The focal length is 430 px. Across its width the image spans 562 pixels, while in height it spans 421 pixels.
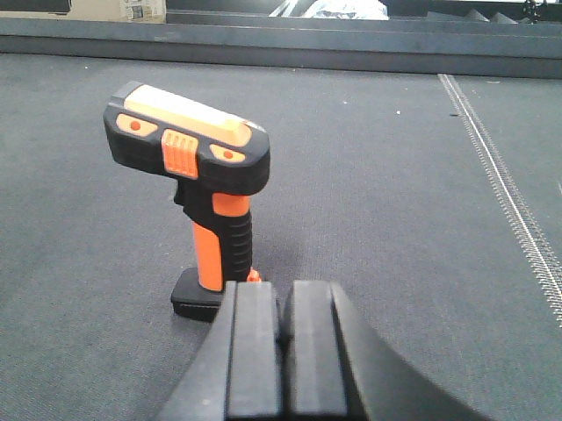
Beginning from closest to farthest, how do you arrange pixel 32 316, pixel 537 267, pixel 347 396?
1. pixel 347 396
2. pixel 32 316
3. pixel 537 267

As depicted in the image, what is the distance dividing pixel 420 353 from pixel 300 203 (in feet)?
0.710

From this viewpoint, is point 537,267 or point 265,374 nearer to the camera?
point 265,374

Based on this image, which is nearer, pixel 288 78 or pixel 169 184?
pixel 169 184

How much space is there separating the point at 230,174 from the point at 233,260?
0.290 ft

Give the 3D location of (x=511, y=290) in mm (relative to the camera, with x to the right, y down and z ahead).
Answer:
(200, 82, 385)

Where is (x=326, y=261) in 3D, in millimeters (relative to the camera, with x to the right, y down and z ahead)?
(42, 62, 414)

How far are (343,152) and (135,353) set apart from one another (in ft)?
1.253

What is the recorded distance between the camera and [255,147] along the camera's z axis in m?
0.274

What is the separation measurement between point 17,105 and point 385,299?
0.688 metres

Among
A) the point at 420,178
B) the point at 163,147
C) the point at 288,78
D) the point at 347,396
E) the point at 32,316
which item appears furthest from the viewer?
the point at 288,78

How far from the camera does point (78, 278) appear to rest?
0.395m

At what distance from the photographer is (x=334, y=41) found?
2.862 feet

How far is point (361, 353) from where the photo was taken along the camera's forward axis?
0.081 m

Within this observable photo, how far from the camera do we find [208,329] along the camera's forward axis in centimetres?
34.7

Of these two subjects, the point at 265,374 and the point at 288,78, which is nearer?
the point at 265,374

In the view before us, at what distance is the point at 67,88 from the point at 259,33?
0.381 metres

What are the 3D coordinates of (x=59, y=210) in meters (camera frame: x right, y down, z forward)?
(-0.247, 0.014, 0.486)

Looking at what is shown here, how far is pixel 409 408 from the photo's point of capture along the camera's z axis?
0.066m

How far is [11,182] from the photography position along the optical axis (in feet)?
1.752

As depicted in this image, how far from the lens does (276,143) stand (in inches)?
24.61

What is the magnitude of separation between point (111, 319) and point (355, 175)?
0.326 metres

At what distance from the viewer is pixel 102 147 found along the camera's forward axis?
2.007ft
